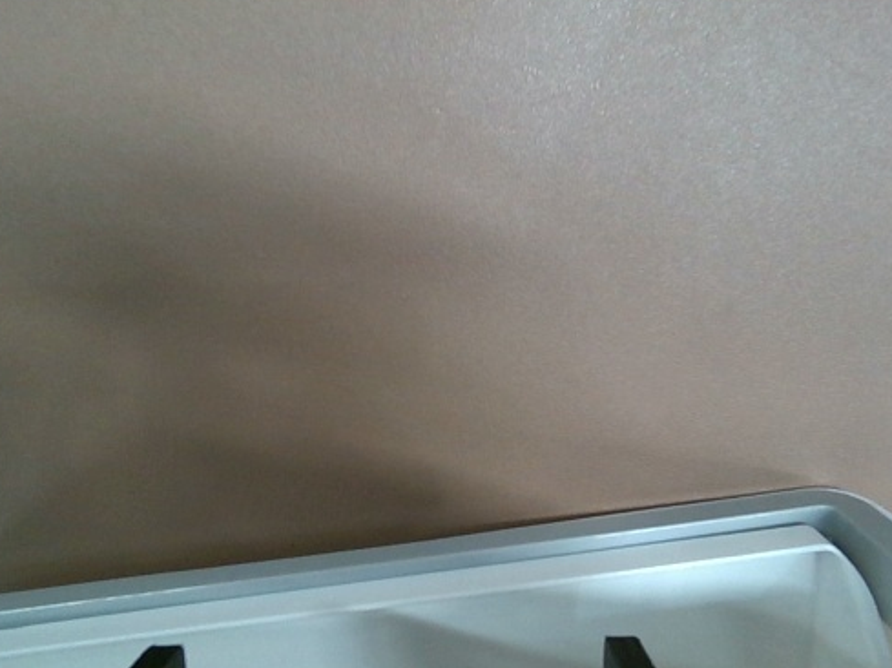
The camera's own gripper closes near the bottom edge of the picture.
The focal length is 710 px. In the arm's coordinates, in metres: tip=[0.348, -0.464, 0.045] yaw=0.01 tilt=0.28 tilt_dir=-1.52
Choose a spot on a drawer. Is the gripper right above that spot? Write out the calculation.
Drawer: at (405, 621)
Going straight down, the gripper lands at: (400, 656)
Offset right in the picture ≈ 0.000 m
Offset up in the picture ≈ -0.007 m (measured in the arm's xy plane; from this camera angle, the point appears above the landing spot)
Picture right, in the arm's axes = (cos(yaw), sin(yaw)) = (cos(0.01), sin(0.01)) = (1.000, 0.010)
Picture up, in the arm's axes = (-sin(yaw), cos(yaw)) = (-0.010, 1.000)
Move = offset right × picture right + offset up × picture up = 0.000 × (1.000, 0.010) + (-0.007) × (-0.010, 1.000) = (0.000, -0.007) m
New position = tip + move = (0.348, -0.464) + (0.000, -0.007) = (0.348, -0.471) m
Length of the move = √(0.000² + (-0.007)²) = 0.007 m
Lined up (within 0.02 m)? 0.007 < 0.02, so yes
